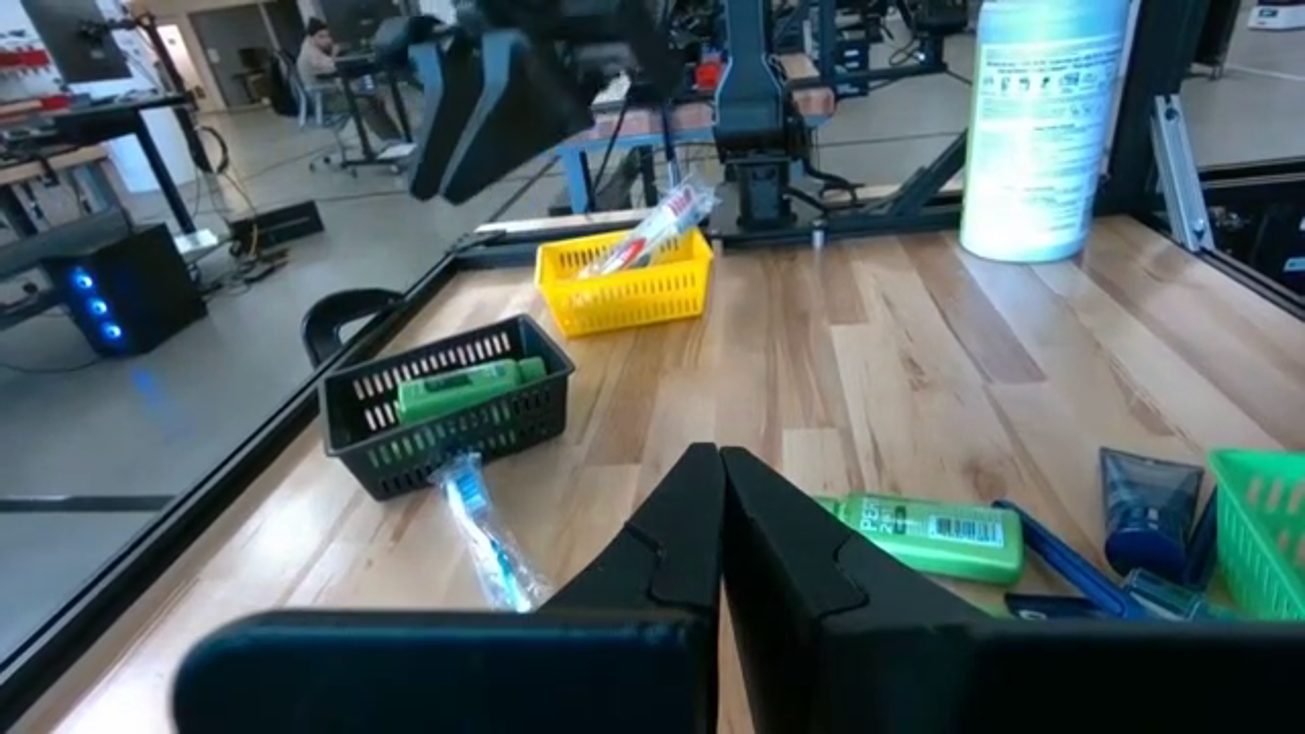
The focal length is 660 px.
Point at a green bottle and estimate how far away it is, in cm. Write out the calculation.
Location: (437, 396)
Endpoints: (399, 405), (545, 370)
Span in pixels = sqrt((545 - 399)**2 + (405 - 370)**2) = 150 px
True span ~ 9.9 cm
Distance from the camera = focal length * true span / span in pixels = 660 * 9.9 / 150 = 43.6 cm
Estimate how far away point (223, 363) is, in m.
2.779
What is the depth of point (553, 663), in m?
0.035
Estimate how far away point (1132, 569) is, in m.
0.284
